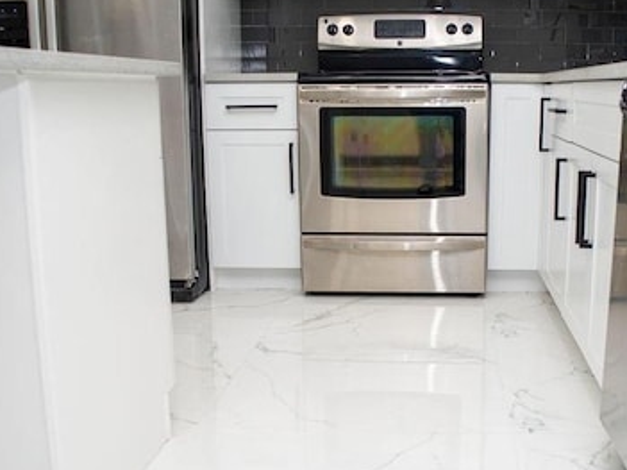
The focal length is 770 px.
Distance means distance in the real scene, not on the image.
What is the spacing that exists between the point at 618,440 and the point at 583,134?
101 cm

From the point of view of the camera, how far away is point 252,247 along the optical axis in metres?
3.25

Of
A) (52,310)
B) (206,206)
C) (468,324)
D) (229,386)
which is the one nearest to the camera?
(52,310)

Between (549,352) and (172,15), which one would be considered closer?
(549,352)

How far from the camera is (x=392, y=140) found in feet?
9.90

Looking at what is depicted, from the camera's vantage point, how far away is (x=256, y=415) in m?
2.04

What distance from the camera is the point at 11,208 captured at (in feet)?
4.34

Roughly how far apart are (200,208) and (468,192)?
3.59 ft

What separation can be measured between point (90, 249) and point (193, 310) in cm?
158

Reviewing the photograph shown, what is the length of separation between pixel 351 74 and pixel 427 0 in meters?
0.73

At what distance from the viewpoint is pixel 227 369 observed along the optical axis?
7.87 feet

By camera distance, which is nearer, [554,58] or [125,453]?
[125,453]

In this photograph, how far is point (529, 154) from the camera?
118 inches

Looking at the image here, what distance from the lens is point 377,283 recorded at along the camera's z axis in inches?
123

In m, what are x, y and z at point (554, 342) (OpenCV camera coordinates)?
(0.81, 0.36, 2.51)

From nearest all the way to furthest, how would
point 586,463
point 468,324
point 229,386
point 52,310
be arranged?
1. point 52,310
2. point 586,463
3. point 229,386
4. point 468,324

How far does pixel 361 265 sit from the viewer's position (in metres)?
3.12

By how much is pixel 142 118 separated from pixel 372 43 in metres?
1.73

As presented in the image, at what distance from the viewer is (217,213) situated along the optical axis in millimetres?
3249

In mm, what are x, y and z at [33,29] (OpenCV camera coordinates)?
(-1023, -759, 3008)

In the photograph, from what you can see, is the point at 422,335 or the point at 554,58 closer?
the point at 422,335

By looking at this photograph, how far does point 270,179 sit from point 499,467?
1.77m

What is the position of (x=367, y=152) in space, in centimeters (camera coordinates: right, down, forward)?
(22, -33, 304)
